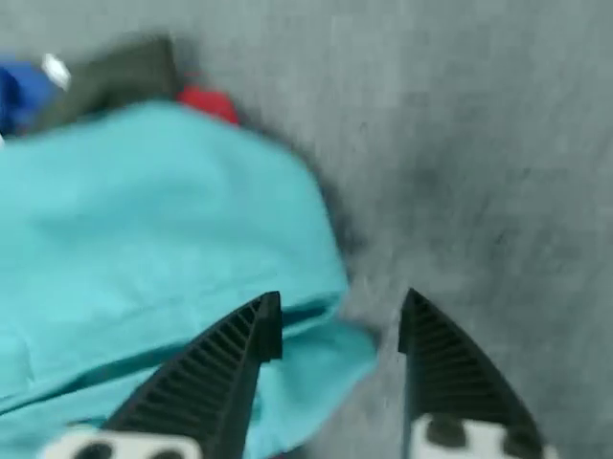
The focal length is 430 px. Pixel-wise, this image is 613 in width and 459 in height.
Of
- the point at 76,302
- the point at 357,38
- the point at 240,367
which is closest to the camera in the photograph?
the point at 240,367

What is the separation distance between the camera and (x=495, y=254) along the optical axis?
0.808 ft

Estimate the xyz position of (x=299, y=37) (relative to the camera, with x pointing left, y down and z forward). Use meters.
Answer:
(0.004, -0.127, 0.286)

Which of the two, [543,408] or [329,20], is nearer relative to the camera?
[543,408]

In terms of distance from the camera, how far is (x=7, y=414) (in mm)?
213

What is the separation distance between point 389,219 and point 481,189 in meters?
0.055

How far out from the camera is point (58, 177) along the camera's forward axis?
0.233 m

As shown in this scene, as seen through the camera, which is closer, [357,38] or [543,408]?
[543,408]

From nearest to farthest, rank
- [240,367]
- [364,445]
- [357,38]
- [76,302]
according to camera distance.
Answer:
[240,367]
[76,302]
[364,445]
[357,38]

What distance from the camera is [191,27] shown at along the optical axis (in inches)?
11.78

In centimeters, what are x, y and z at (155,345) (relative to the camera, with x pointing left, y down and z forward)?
(7.1, 5.5, 20.7)

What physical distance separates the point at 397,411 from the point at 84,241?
192mm

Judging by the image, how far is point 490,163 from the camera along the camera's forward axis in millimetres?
254

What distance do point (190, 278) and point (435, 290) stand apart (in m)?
0.137

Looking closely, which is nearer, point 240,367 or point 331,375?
point 240,367

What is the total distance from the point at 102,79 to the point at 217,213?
0.313 feet

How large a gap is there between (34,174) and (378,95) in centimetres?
20.3

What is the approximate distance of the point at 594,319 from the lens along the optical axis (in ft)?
0.771

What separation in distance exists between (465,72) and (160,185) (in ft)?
0.631

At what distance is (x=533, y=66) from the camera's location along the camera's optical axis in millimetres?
260

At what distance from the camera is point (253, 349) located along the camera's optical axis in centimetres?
11.1

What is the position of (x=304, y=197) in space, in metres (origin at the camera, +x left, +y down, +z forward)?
(0.000, -0.017, 0.229)

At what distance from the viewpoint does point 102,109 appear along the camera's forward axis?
238 mm
